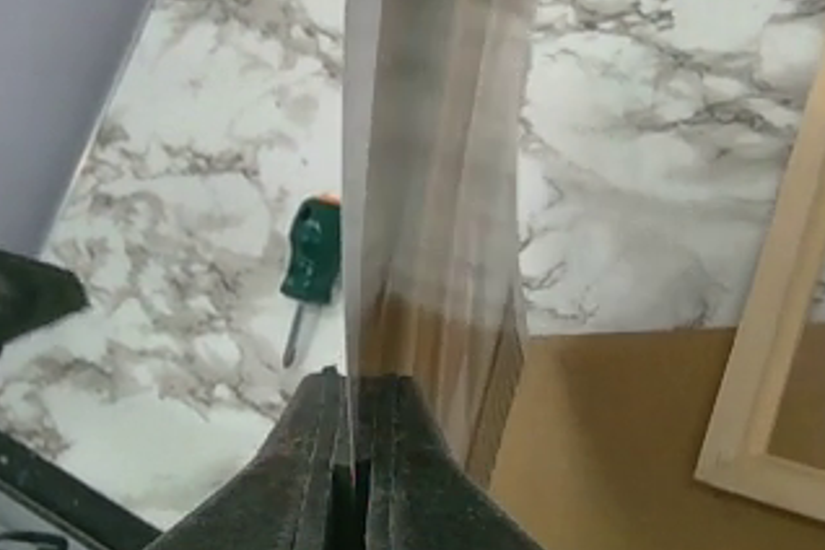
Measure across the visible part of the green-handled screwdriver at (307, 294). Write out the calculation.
Physical span: about 9.4 cm
Endpoints: (298, 358), (323, 196)
Span in the image = sqrt((323 - 298)^2 + (358 - 196)^2) = 164 px
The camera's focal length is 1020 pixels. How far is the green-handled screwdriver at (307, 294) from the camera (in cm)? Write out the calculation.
Depth = focal length * physical span / span in the image = 1020 * 9.4 / 164 = 58.5 cm
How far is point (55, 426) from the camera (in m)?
0.69
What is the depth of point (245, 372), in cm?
60.6
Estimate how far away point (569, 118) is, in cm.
53.6
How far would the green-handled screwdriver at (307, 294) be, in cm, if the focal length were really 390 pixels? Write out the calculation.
Depth = focal length * physical span / span in the image = 390 * 9.4 / 164 = 22.4 cm
